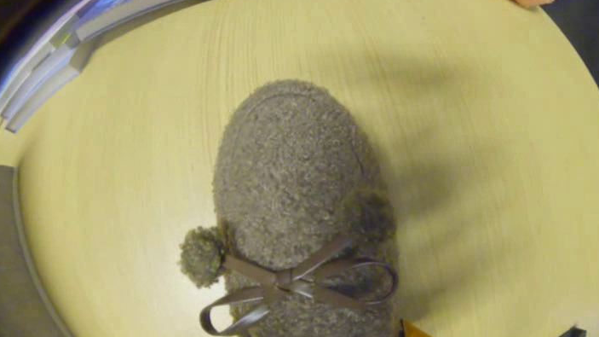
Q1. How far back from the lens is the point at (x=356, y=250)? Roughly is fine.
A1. roughly 3 inches

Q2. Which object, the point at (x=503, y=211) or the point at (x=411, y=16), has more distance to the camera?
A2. the point at (x=411, y=16)

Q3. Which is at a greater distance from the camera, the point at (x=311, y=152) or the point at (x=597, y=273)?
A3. the point at (x=597, y=273)

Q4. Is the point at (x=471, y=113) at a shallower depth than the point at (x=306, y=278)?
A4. no

